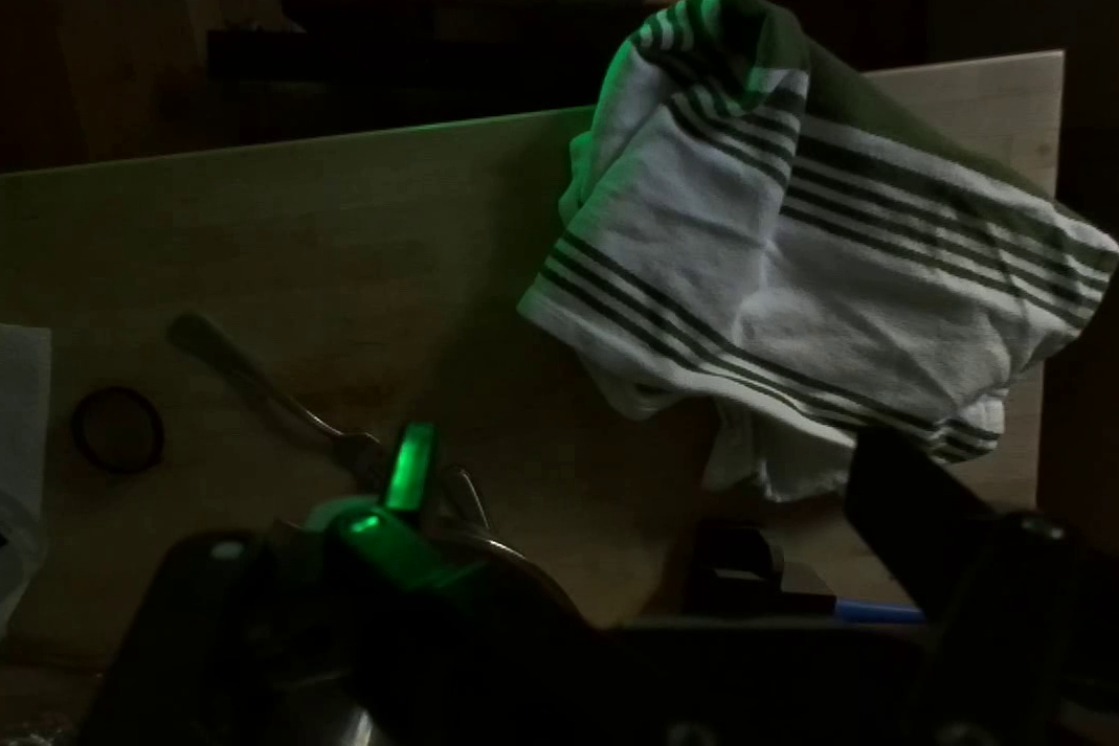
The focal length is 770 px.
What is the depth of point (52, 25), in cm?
128.6
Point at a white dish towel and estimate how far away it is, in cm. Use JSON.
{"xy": [813, 271], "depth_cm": 46.5}
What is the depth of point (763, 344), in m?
0.474
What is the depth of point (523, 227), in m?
0.488
